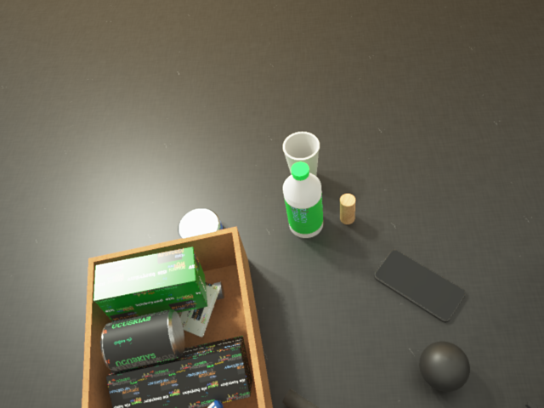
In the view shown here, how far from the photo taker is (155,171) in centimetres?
107.9

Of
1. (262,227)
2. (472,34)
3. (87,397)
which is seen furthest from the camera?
(472,34)

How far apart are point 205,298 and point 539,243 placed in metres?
0.60

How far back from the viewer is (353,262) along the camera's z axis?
0.90m

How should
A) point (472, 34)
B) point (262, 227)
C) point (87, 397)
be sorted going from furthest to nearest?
1. point (472, 34)
2. point (262, 227)
3. point (87, 397)

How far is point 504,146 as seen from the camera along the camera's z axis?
3.293 feet

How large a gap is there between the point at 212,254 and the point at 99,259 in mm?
193

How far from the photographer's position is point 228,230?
0.83m

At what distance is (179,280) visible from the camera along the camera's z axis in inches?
28.82

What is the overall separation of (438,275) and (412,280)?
0.04m

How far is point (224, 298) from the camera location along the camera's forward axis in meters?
0.89

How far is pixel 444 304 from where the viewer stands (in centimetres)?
82.7

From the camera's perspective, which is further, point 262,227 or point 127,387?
point 262,227

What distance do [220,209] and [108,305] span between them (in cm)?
32.8

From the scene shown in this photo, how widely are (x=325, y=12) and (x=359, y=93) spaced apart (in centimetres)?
32.7

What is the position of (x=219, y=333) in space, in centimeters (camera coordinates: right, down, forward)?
(-9.2, 22.8, 85.1)

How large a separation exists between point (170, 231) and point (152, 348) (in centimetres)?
31.5

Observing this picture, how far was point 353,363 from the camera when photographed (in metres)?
0.80

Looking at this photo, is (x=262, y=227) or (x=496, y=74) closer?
(x=262, y=227)

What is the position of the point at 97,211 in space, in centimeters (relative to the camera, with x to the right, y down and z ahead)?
(-37.4, 1.5, 103.7)

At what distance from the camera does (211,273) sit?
3.015 feet

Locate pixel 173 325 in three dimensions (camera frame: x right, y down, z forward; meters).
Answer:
(-0.148, 0.185, 0.732)

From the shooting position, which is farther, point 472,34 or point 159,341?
point 472,34
